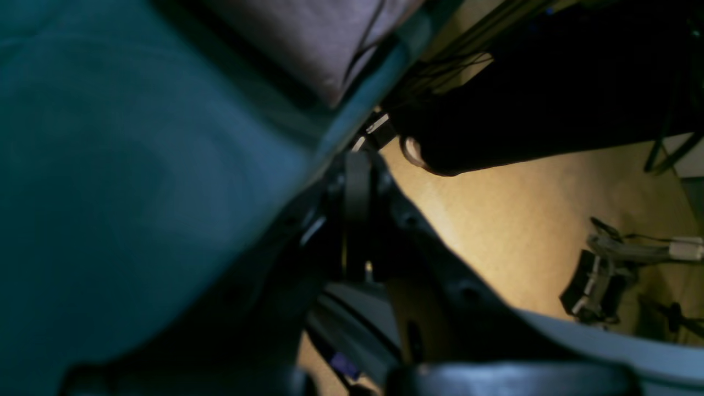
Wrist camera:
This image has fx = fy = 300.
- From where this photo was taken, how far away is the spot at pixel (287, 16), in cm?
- 19.5 cm
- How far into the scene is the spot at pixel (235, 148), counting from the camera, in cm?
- 20.0 cm
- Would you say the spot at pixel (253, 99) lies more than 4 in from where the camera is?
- Yes
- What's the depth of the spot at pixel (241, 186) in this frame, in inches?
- 7.9 in
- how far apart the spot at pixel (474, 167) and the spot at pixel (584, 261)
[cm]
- 113.3 cm
